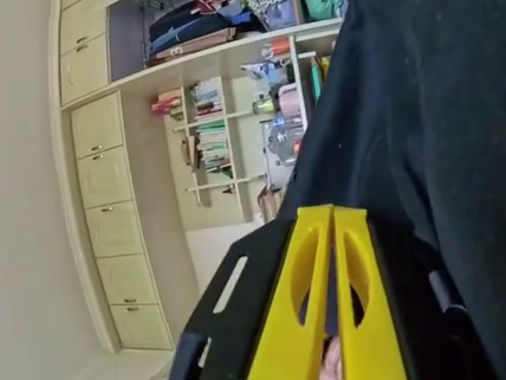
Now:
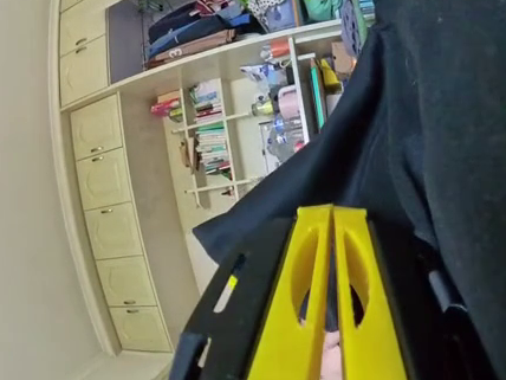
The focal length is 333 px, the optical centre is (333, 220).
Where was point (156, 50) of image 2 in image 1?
[157, 48]
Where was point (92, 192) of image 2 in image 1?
[93, 190]
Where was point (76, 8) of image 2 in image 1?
[77, 7]
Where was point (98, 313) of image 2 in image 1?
[99, 311]
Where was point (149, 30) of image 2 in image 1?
[150, 28]
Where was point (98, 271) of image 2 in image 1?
[99, 270]
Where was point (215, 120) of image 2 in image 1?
[216, 118]
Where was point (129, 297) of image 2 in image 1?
[130, 295]
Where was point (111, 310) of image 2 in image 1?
[112, 308]
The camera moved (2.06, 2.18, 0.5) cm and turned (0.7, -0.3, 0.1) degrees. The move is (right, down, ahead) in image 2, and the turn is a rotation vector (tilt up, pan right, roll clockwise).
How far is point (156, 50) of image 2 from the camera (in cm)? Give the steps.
Match in image 1: (157, 48)
Lens distortion: too large to triangulate
Depth ≈ 202.5 cm
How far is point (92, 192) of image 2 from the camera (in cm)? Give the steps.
Match in image 1: (93, 190)
Lens distortion: too large to triangulate
Depth ≈ 237.2 cm
